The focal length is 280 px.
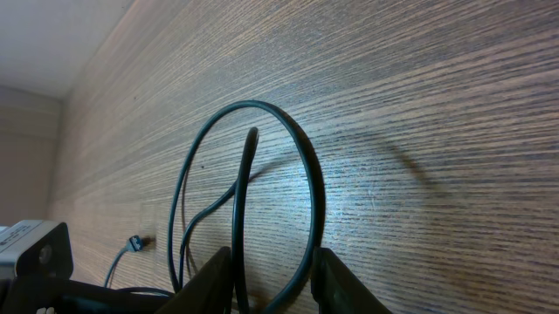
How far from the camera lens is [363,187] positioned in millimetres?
120

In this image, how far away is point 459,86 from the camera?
0.099m

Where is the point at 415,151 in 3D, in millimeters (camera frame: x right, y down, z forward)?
(53, -2, 107)

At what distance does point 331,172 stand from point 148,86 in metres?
0.256

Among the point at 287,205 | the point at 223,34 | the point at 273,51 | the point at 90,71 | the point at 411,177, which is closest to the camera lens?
the point at 411,177

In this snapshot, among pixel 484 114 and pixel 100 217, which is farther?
pixel 100 217

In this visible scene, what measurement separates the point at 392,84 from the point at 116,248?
0.335 metres

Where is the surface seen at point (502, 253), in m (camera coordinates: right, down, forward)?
(0.069, 0.030, 0.086)

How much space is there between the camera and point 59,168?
2.114 ft

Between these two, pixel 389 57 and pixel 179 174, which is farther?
pixel 179 174

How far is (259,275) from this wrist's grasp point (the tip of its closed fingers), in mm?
70

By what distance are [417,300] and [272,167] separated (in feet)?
0.299

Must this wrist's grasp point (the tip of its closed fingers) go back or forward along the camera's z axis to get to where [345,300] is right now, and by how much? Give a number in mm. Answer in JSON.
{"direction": "back", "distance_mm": 33}

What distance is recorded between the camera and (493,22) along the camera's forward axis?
0.095 metres

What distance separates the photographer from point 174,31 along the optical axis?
280 millimetres

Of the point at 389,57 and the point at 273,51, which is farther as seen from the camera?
the point at 273,51

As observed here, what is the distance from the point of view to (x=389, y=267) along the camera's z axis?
10.9 cm

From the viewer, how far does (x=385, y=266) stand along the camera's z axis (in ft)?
0.360

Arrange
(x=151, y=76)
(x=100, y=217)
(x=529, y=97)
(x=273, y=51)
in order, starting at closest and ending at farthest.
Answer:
1. (x=529, y=97)
2. (x=273, y=51)
3. (x=151, y=76)
4. (x=100, y=217)

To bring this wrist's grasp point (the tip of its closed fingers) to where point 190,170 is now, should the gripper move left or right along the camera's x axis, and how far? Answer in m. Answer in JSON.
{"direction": "left", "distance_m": 0.067}

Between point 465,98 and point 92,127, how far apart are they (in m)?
0.530

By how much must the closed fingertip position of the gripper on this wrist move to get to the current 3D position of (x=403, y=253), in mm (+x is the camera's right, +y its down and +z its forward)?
(48, 2, 11)

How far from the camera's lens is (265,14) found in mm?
181

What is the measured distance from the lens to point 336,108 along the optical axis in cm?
13.5

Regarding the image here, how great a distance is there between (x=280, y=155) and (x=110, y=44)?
17.42 inches

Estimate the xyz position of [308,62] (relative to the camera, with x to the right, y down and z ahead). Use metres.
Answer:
(0.017, -0.050, 0.151)

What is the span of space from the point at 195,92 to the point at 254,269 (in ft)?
0.488
